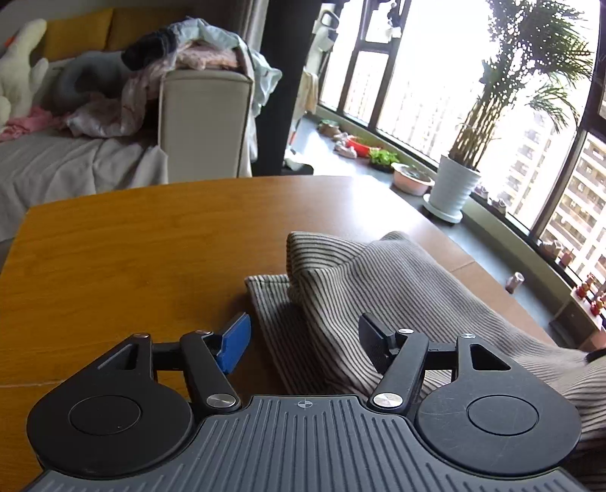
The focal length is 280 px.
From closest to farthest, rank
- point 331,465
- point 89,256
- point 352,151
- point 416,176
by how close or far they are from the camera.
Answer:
point 331,465
point 89,256
point 416,176
point 352,151

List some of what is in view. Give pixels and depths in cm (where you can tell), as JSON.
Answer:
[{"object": "sweater", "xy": [398, 288]}, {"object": "potted plant", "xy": [455, 182], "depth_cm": 160.1}, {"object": "wooden table", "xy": [133, 257], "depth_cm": 23.3}]

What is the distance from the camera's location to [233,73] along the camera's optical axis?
2.039 ft

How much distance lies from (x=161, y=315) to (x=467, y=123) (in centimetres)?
198.3

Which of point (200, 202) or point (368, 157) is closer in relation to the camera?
point (200, 202)

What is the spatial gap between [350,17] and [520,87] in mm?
2592

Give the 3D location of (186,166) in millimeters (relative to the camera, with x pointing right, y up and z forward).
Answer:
(-316, 225, 699)

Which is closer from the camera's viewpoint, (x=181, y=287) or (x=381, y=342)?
(x=381, y=342)

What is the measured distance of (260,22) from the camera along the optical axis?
84.4 centimetres

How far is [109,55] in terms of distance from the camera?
751mm

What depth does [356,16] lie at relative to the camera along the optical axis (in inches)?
102.08

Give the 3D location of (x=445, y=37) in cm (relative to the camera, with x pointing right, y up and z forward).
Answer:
(125.7, 188.4, 173.9)

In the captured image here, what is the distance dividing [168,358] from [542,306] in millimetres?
1907

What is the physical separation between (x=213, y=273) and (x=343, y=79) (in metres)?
3.672

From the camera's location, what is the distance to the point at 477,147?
1.489 metres

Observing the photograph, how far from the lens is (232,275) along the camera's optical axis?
0.811 feet

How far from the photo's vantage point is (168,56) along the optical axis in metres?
0.529

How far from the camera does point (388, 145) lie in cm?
251.7
